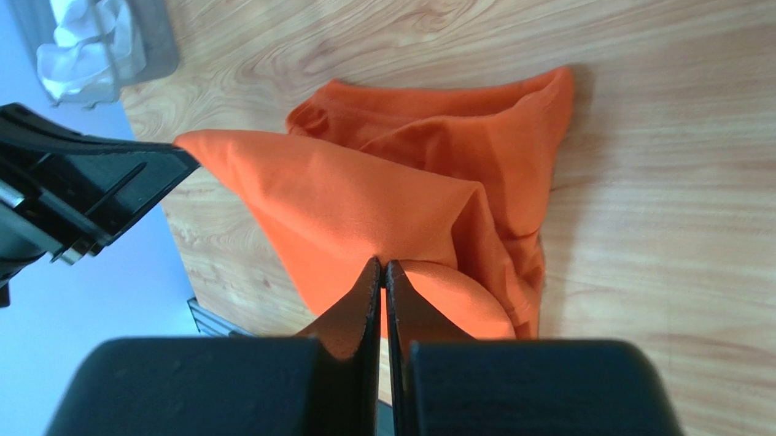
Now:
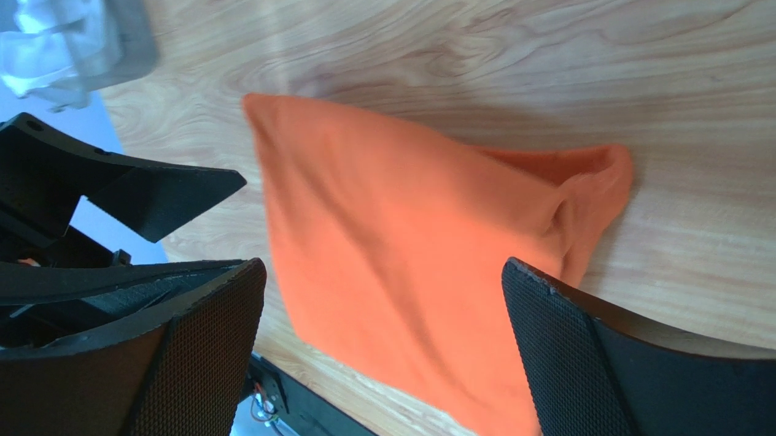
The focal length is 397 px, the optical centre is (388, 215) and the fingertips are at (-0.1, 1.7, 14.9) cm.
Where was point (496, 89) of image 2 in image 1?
[470, 37]
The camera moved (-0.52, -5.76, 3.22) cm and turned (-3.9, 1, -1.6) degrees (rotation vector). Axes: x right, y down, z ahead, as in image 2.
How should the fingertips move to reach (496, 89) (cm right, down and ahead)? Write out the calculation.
In image 1: (470, 37)
Lens distortion: small
Without the rotation = (470, 37) rotated by (3.9, -1, 1.6) degrees = (471, 7)
Shift in y = 7 − 89 = -82 px
Pixels from centre = 7 − 215 = -208 px
Depth = (focal length × move down − pixels from centre × move ahead) ÷ shift = (397 × (-5.76) − (-208) × 3.22) ÷ (-82) = (-2286.72 − (-669.76)) ÷ (-82) = -1616.96 ÷ (-82) = 19.7 cm
Right of the camera = (x − centre x) × depth ÷ focal length = (496 − 388) × 19.7 ÷ 397 = 5.4 cm
Down from the camera = (y − centre y) × depth ÷ focal length = (89 − 215) × 19.7 ÷ 397 = -6.3 cm
From the fingertips = (right, down, depth) − fingertips = (5.4, -6.3, 19.7) − (-0.1, 1.7, 14.9) = (5.5, -8.0, 4.8) cm
Would closing now pinch that exact spot? no
